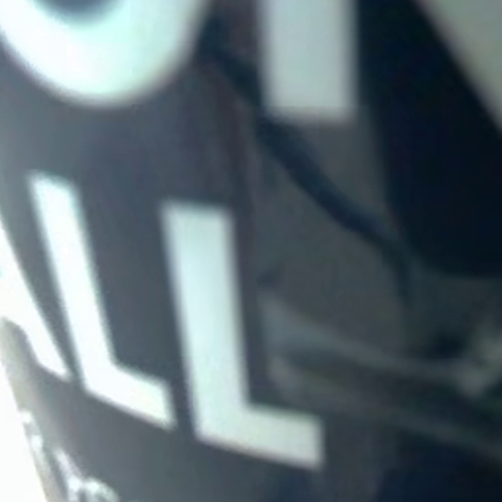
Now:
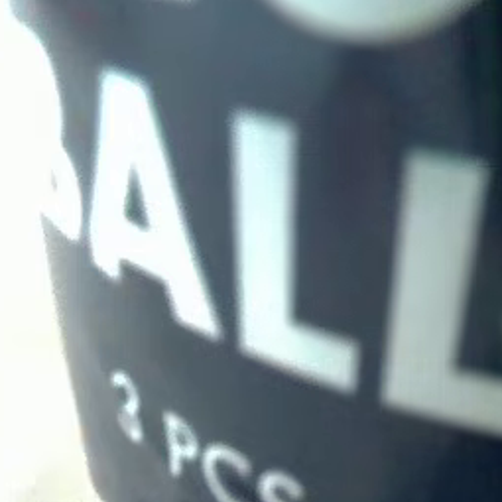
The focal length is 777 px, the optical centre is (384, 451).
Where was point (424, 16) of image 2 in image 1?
moved
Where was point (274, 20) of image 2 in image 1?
moved
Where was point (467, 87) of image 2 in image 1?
moved
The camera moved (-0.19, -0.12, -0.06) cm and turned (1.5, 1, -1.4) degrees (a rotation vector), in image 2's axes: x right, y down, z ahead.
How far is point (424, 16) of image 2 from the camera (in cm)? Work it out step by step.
In image 1: it moved, so can't triangulate
Depth by eye ≈ 3.2 cm
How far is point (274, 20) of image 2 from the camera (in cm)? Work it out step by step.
In image 1: it moved, so can't triangulate
Depth by eye ≈ 3.4 cm
